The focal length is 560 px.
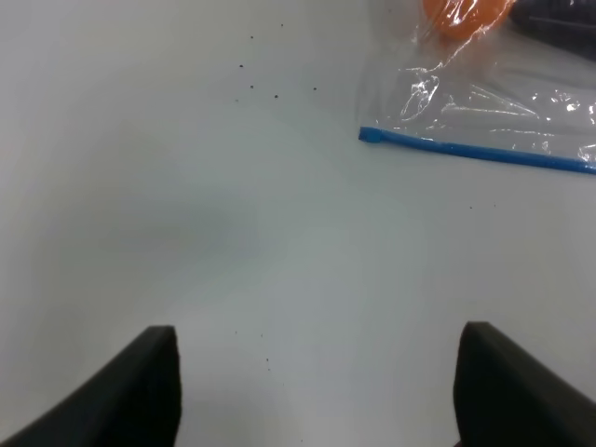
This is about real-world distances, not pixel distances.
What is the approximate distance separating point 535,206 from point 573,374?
130 mm

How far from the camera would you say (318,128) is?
18.02 inches

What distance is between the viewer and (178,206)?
427 mm

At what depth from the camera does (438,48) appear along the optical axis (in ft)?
1.619

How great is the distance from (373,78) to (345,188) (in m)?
0.111

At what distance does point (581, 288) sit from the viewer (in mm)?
395

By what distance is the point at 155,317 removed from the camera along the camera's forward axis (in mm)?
390

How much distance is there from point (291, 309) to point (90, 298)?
140 millimetres

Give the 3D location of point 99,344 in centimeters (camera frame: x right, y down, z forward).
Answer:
(-13.6, 7.8, 38.0)

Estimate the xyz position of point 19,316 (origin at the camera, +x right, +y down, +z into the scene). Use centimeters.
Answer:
(-19.4, 6.1, 39.0)

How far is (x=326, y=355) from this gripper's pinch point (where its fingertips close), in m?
0.256

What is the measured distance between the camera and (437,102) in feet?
1.552

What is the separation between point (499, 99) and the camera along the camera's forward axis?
0.476m

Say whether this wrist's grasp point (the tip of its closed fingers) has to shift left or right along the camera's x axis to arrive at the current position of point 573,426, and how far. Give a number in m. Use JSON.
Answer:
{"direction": "right", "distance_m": 0.035}

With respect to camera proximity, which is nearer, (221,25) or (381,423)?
(381,423)

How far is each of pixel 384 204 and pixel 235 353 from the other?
0.157 m

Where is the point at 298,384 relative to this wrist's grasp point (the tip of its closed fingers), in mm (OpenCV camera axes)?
(-6, 71, 240)

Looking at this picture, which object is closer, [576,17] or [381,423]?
[381,423]

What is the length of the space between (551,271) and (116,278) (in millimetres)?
308

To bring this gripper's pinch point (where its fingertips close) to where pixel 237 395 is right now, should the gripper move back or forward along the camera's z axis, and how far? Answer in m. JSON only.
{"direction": "forward", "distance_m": 0.238}

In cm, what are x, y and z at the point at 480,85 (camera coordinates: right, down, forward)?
(15.0, -12.0, 48.1)

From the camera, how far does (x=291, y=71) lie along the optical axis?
18.81 inches

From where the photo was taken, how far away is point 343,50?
0.489 meters

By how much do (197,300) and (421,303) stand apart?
155 millimetres
